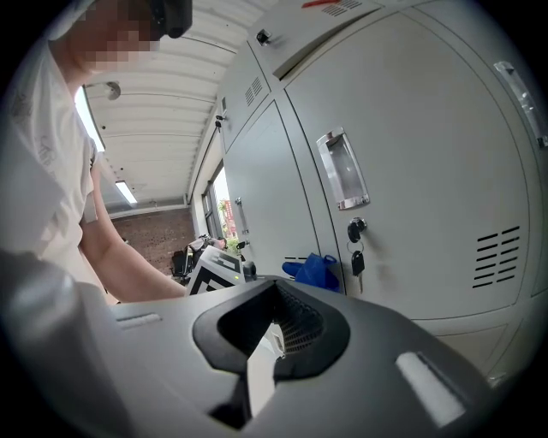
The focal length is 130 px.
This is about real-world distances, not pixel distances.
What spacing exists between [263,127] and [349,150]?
0.197 meters

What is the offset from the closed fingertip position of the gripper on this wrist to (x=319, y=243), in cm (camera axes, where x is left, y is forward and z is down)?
(-7.5, 8.5, -1.1)

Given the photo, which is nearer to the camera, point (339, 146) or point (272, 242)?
point (339, 146)

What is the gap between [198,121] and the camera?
5.084 ft

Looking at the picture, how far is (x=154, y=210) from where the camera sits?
10.456 ft

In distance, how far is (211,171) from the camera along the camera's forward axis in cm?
269.6

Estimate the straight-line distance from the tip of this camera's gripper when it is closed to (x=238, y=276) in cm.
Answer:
5.9

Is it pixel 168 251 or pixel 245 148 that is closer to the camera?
pixel 245 148

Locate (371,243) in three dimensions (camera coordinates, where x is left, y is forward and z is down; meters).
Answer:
(-0.115, 0.134, 0.033)

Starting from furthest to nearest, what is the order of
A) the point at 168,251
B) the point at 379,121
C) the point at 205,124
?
the point at 168,251
the point at 205,124
the point at 379,121

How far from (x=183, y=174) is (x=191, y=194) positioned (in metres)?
1.110

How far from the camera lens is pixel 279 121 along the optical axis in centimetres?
21.4

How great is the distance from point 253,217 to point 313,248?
0.576 feet

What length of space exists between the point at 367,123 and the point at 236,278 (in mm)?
240

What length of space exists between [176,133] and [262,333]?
2587 millimetres

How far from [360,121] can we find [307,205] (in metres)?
0.138

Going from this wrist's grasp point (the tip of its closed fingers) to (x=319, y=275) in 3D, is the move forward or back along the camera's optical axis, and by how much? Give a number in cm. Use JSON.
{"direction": "forward", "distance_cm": 5.3}

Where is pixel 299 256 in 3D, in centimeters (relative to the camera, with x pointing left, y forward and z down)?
(-4.3, 22.7, 7.3)

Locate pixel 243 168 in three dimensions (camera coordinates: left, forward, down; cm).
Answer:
(8.5, 32.9, -12.6)

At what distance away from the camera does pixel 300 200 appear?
0.209 metres

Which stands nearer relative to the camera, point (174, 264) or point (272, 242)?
point (272, 242)

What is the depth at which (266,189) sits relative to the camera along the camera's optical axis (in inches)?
10.63

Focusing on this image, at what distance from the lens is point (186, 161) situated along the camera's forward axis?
232.1cm

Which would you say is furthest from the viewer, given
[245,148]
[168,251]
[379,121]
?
[168,251]

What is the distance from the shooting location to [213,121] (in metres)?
1.506

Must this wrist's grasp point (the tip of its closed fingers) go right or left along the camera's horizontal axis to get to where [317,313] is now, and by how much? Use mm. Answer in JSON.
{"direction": "right", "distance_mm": 30}

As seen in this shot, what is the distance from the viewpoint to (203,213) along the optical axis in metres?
3.665
